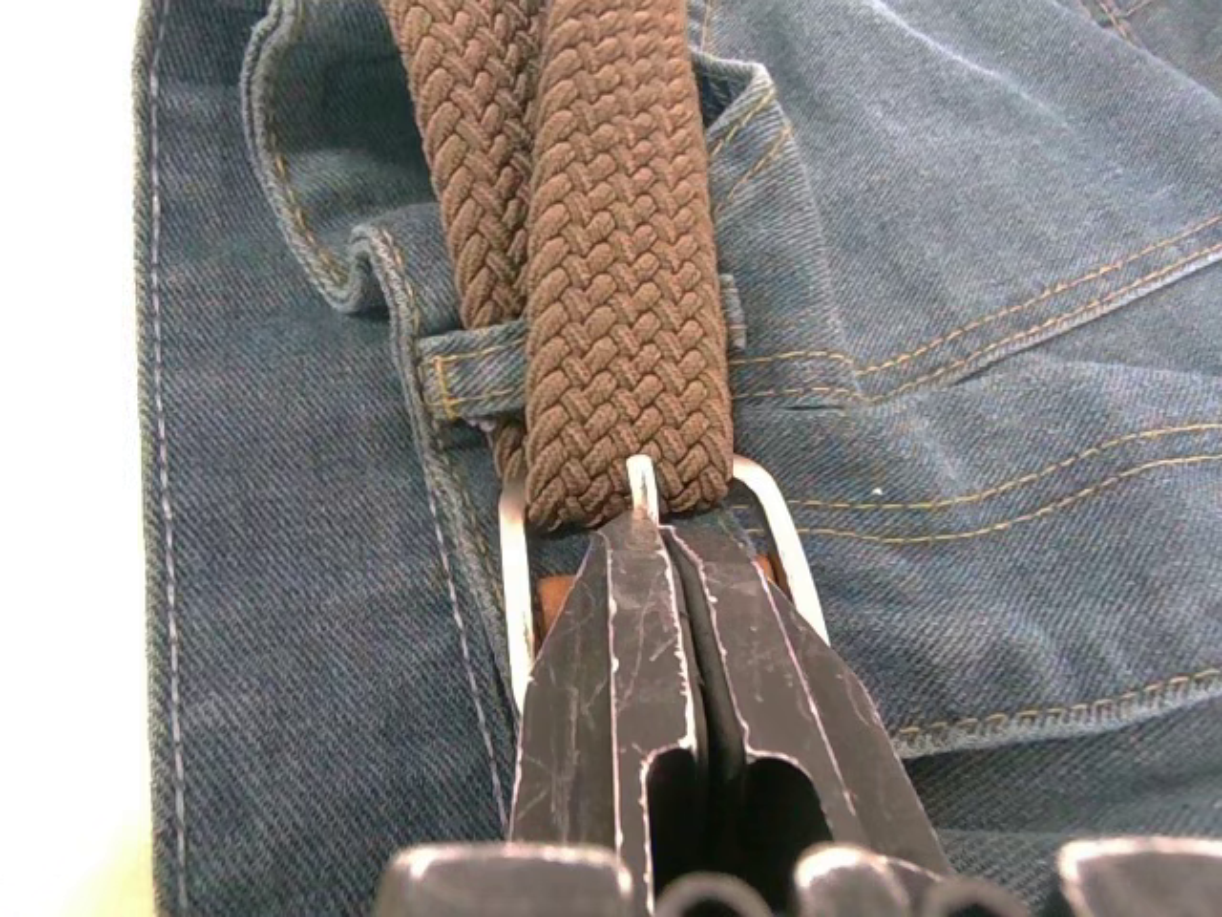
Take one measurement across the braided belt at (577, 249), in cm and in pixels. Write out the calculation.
Actual span ≈ 3.7 cm
Opposite edges: (455, 267), (712, 231)
Span in pixels = √((712 - 455)² + (267 - 231)²) = 260 px
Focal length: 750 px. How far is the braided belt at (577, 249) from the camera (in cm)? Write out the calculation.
Distance = focal length × actual span / span in pixels = 750 × 3.7 / 260 = 10.7 cm
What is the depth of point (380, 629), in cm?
10.1
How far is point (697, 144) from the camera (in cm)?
11.0
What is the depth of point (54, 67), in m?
0.14
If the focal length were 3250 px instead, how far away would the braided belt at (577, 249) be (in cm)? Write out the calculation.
Distance = focal length × actual span / span in pixels = 3250 × 3.7 / 260 = 46.2 cm
